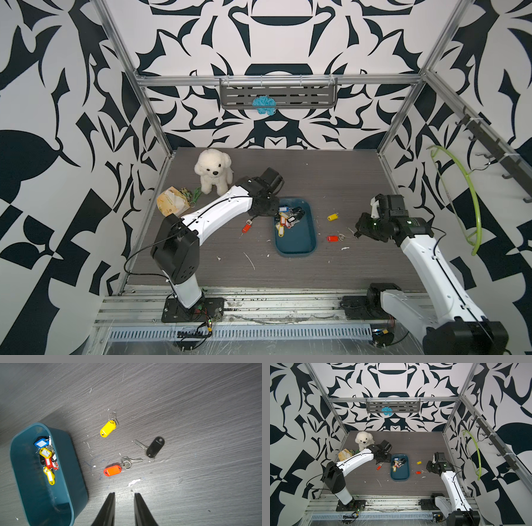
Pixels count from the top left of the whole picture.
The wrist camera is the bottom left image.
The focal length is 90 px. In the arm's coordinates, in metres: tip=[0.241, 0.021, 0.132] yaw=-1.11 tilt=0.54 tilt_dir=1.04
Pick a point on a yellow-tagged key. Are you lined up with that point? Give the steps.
Yellow-tagged key: at (107, 428)
Spot straight below the gripper: (144, 466)
Offset right in the picture ≈ -0.090 m
Offset up in the picture ≈ 0.086 m
Picture right, in the arm's axes = (cos(yaw), sin(yaw)) = (cos(-1.11), sin(-1.11)) = (0.445, -0.896)
Picture up, in the arm's axes = (-sin(yaw), cos(yaw)) = (0.896, 0.445)
Move = offset right · picture right + offset up · picture up = -0.090 · (0.445, -0.896) + 0.086 · (0.896, 0.445) = (0.037, 0.119) m
New position = tip + move = (0.241, 0.021) + (0.037, 0.119) = (0.278, 0.140) m
Length of the move = √(0.037² + 0.119²) = 0.125 m
Lined up (within 0.02 m)? 0.125 ≥ 0.02, so no
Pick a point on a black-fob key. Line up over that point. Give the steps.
Black-fob key: at (155, 448)
Spot straight below the gripper: (144, 466)
Offset right in the picture ≈ 0.023 m
Offset up in the picture ≈ 0.042 m
Picture right, in the arm's axes = (cos(yaw), sin(yaw)) = (cos(-1.11), sin(-1.11)) = (0.445, -0.896)
Picture up, in the arm's axes = (-sin(yaw), cos(yaw)) = (0.896, 0.445)
Move = offset right · picture right + offset up · picture up = 0.023 · (0.445, -0.896) + 0.042 · (0.896, 0.445) = (0.048, -0.002) m
New position = tip + move = (0.241, 0.021) + (0.048, -0.002) = (0.289, 0.019) m
Length of the move = √(0.048² + (-0.002)²) = 0.048 m
Lined up to begin with (within 0.02 m)? 0.048 ≥ 0.02, so no
